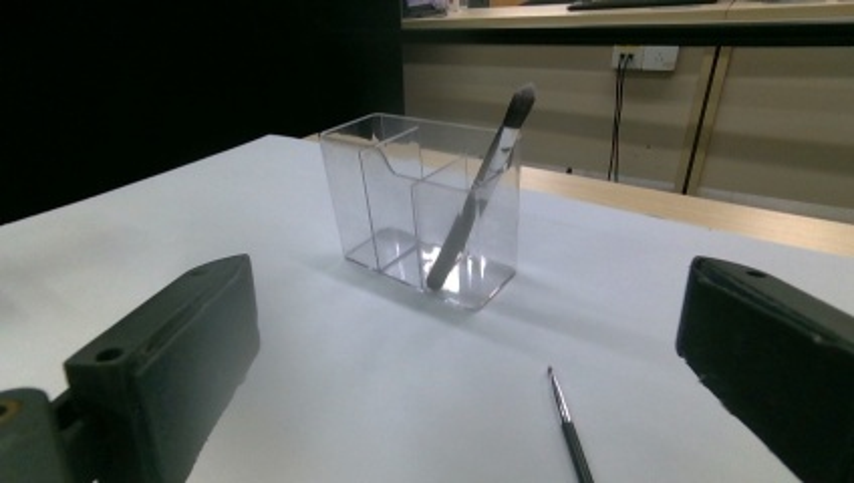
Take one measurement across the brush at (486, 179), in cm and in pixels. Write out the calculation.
Real size: about 13.7 cm
Edges: (435, 288), (532, 84)
Size in pixels = sqrt((532 - 435)^2 + (288 - 84)^2) = 226 px
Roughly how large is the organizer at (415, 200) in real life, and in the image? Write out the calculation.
Real size: about 13.1 cm
Edges: (332, 197), (515, 224)
Size in pixels = sqrt((515 - 332)^2 + (224 - 197)^2) = 185 px
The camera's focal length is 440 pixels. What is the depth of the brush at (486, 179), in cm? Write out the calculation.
Distance = focal length * real size / size in pixels = 440 * 13.7 / 226 = 26.7 cm
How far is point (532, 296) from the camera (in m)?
0.29
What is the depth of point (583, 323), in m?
0.26
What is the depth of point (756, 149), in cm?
123.4
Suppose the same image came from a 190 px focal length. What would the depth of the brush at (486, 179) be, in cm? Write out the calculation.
Distance = focal length * real size / size in pixels = 190 * 13.7 / 226 = 11.5 cm
